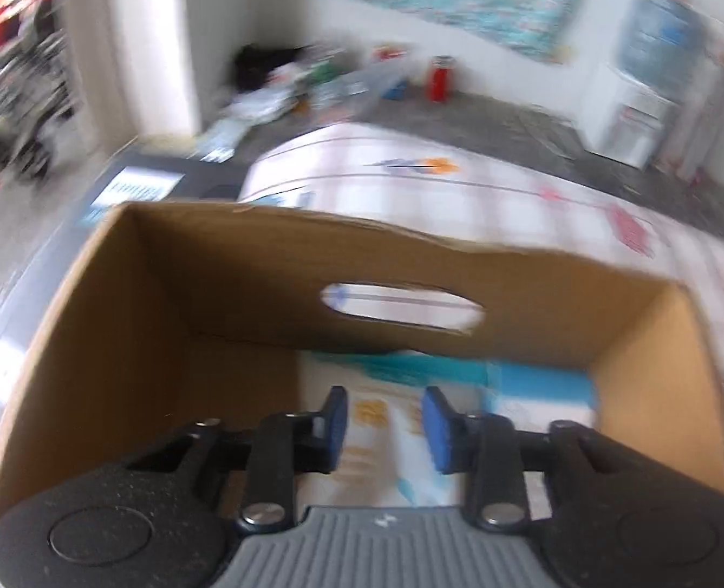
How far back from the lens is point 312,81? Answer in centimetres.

130.5 centimetres from the camera.

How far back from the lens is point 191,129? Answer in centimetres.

120.0 centimetres from the camera.

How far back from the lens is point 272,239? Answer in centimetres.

18.9 centimetres from the camera.

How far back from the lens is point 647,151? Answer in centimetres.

127.1 centimetres from the camera.

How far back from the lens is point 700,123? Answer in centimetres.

111.5 centimetres from the camera.

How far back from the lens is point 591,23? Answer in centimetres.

110.3 centimetres from the camera.

